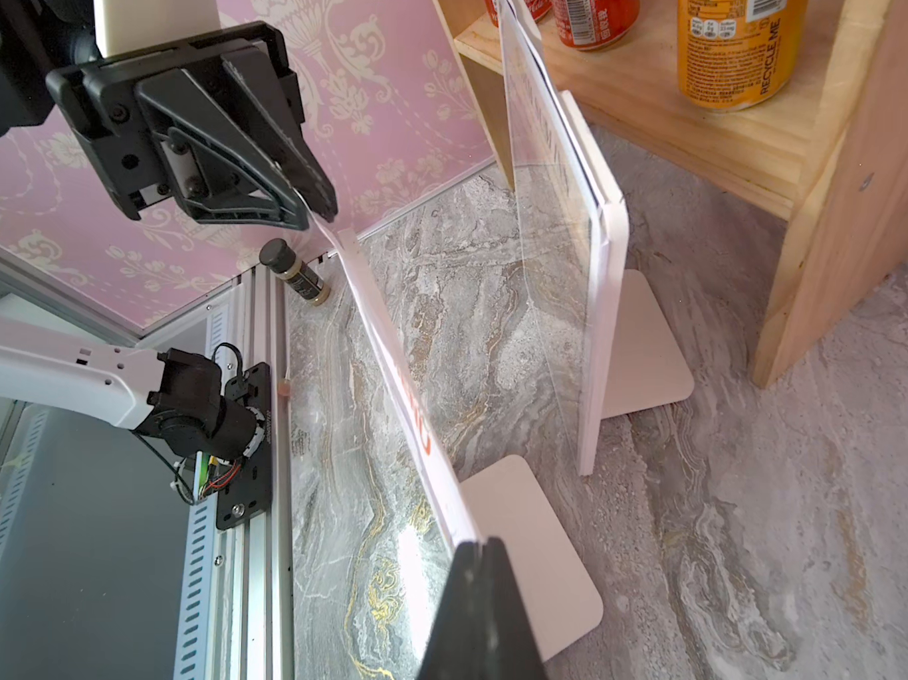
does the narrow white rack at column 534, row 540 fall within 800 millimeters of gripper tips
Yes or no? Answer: Yes
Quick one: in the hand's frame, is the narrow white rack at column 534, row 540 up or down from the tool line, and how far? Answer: Down 263 millimeters
